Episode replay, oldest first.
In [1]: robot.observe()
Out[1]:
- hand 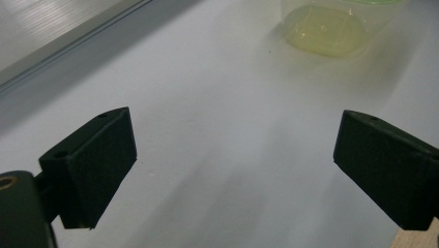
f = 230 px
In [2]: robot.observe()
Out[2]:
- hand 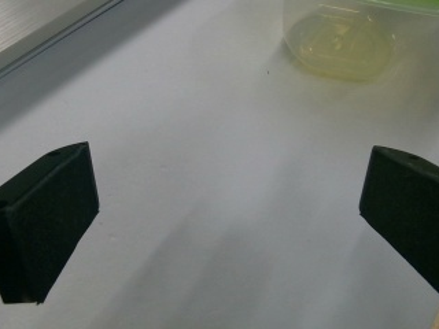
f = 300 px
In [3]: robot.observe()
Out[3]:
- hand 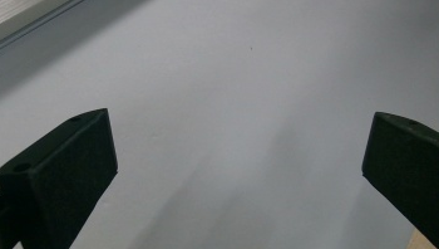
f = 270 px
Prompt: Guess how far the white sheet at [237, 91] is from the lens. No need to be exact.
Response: 7 inches.

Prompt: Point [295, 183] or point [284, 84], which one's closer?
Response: Point [295, 183].

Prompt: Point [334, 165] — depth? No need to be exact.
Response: 6 inches.

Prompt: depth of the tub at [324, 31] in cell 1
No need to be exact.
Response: 8 inches.

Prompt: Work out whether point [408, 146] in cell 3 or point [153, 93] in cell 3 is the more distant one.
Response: Point [153, 93] in cell 3.

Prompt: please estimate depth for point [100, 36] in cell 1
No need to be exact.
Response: 8 inches.

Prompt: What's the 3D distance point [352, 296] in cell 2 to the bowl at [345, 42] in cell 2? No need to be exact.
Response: 6 inches.

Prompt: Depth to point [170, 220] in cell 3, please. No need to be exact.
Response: 5 inches.

